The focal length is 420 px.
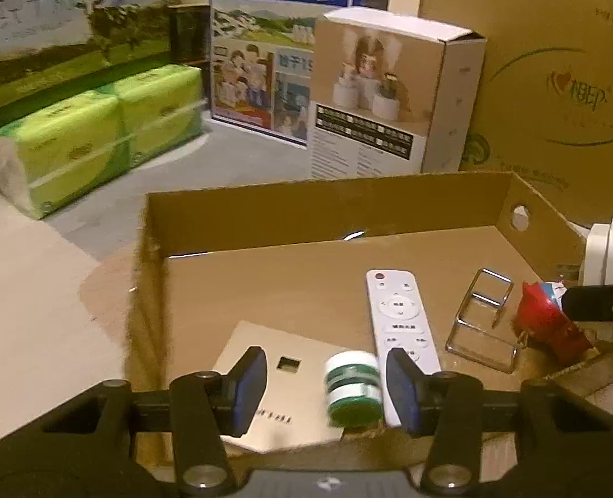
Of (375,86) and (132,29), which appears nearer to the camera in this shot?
(375,86)

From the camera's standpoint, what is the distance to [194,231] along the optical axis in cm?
32.8

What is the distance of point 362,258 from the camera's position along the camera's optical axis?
35.3cm

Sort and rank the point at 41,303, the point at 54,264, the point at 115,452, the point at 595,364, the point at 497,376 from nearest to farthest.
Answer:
the point at 115,452, the point at 595,364, the point at 497,376, the point at 41,303, the point at 54,264

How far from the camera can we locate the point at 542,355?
0.27 m

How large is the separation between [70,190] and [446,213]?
384 millimetres

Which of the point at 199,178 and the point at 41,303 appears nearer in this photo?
the point at 41,303

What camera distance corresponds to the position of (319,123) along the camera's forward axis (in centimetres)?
41.4

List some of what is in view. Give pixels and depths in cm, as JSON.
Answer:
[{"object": "stacked milk cartons", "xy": [300, 23], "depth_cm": 44.3}, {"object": "shallow cardboard tray", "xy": [328, 191], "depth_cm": 33.6}, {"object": "small green-and-white jar", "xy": [354, 390], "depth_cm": 20.7}, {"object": "flat pale card", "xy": [284, 393], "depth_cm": 23.5}, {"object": "big shipping carton", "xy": [592, 84], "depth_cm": 34.1}, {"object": "white remote control", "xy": [401, 314], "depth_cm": 28.4}]

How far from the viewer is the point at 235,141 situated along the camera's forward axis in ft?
1.75

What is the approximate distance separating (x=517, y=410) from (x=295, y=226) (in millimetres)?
277

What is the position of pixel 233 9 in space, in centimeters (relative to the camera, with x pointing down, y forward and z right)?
(-31.2, 47.9, -10.0)

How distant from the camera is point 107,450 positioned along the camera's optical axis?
62 millimetres

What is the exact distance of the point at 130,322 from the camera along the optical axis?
19.8 cm

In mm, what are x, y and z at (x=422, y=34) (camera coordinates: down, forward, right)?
(-179, 306, 94)

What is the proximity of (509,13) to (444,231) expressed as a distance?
25.0 centimetres

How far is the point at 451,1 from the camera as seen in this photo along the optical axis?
1.260ft

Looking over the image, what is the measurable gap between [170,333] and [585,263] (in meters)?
0.26
